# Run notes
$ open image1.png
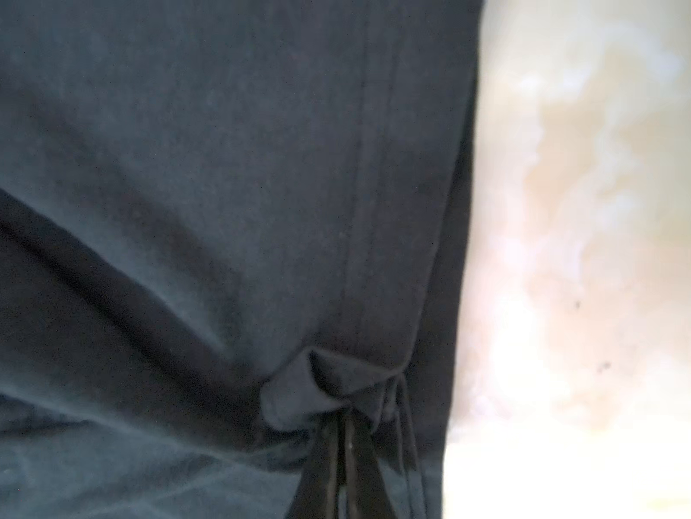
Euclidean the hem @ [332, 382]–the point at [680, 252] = 0.10 m
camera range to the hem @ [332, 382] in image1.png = 0.08 m
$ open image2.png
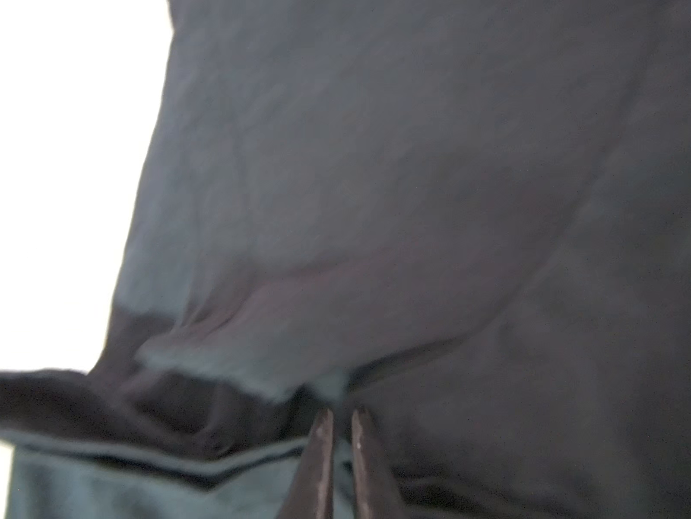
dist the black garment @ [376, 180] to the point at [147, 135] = 0.13 m
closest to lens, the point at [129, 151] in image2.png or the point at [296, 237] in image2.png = The point at [296, 237] in image2.png
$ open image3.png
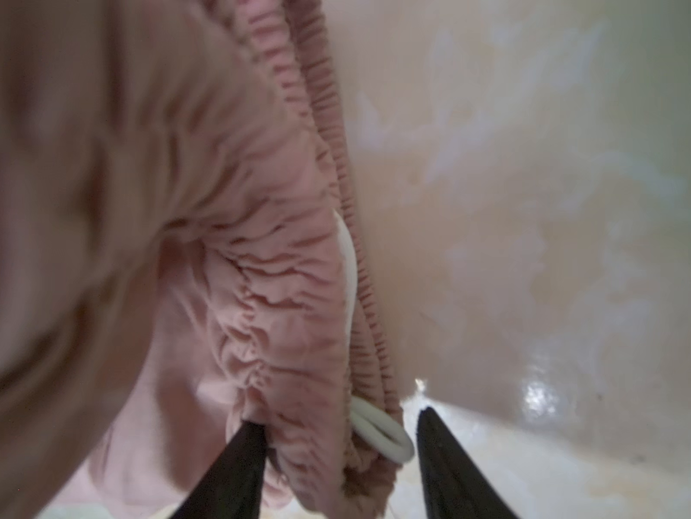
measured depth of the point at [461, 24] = 0.08 m
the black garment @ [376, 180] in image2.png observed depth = 0.11 m
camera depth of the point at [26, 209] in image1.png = 0.08 m
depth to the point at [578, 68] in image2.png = 0.09 m
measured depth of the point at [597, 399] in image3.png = 0.09 m
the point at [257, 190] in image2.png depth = 0.12 m
